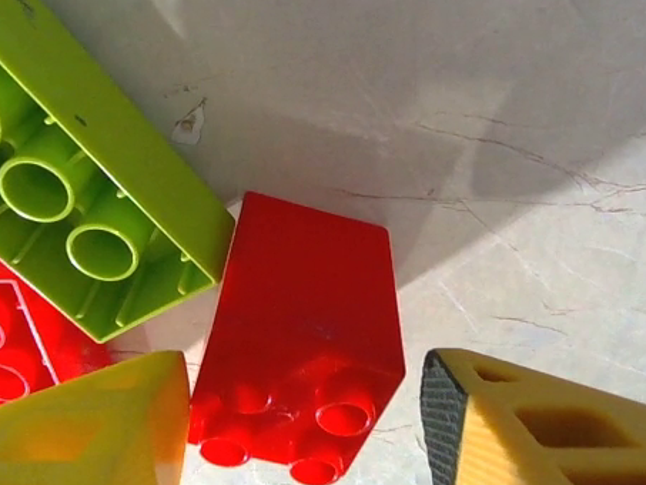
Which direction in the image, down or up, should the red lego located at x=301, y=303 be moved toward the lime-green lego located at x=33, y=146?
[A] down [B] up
B
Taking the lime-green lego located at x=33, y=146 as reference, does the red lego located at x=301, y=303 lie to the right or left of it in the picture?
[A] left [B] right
B
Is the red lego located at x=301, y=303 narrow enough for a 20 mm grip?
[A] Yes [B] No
B
